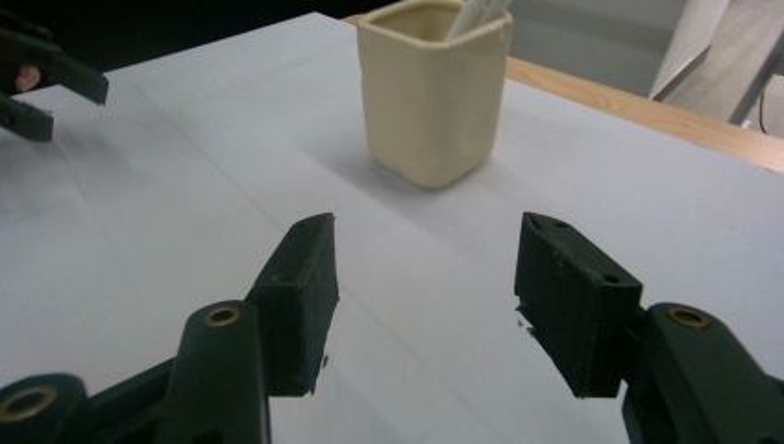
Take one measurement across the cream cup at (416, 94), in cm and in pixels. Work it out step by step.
True span ≈ 9.5 cm
Edges: (363, 94), (502, 94)
Span in the image = 502 - 363 = 139 px
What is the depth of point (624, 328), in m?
0.07
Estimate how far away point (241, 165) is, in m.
0.33
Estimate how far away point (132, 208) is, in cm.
29.6
